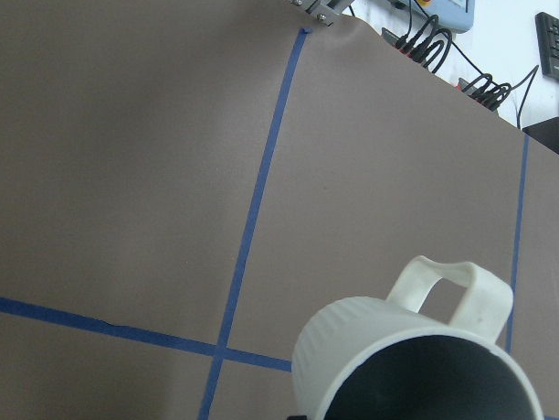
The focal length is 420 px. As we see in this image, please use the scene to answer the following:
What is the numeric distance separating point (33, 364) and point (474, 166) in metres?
0.551

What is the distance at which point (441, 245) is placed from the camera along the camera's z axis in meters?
0.528

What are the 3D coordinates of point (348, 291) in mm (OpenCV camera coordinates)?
(74, 87, 453)

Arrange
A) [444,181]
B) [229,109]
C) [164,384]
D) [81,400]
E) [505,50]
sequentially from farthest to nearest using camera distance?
[505,50] → [444,181] → [229,109] → [164,384] → [81,400]

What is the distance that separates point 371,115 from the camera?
0.506m

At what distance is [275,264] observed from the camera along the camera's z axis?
0.418 metres

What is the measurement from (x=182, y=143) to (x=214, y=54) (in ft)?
0.327

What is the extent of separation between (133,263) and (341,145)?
0.255m

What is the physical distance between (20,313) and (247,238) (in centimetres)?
19.3

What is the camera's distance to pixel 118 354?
13.42 inches

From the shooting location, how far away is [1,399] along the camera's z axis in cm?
30.1

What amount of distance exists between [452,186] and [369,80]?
0.176 meters

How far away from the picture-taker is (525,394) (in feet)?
0.510

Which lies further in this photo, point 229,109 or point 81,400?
point 229,109

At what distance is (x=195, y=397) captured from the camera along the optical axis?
36.4cm

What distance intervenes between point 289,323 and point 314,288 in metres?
0.045

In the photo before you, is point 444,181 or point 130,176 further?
point 444,181

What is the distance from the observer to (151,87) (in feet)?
1.272

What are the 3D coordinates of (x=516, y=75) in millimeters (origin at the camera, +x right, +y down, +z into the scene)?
(472, -267, 841)

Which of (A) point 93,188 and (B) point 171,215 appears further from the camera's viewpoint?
(B) point 171,215

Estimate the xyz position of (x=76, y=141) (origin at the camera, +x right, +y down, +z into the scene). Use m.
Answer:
(-0.167, -0.056, 0.352)

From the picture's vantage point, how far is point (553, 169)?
67.0 centimetres

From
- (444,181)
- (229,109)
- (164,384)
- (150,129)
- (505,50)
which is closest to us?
(164,384)
